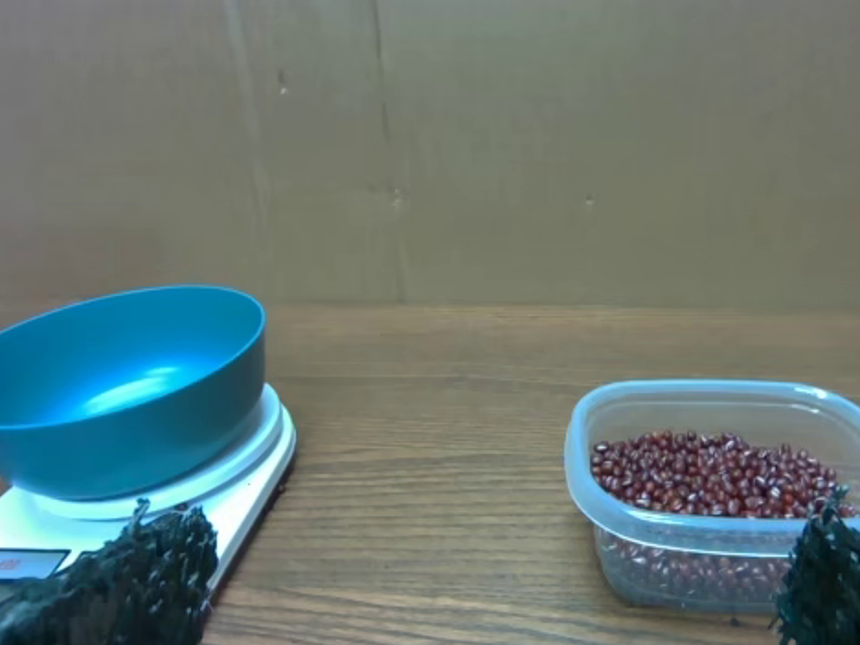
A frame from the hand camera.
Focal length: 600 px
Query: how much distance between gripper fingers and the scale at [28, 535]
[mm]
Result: 348 mm
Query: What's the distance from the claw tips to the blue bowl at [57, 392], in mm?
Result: 407 mm
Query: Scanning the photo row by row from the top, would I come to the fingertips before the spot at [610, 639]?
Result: yes
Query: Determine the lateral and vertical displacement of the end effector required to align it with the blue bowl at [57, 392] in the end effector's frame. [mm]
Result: left: 292 mm and down: 124 mm
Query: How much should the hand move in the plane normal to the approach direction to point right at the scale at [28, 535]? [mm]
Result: left: 258 mm and down: 162 mm
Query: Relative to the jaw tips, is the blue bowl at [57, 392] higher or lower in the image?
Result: higher
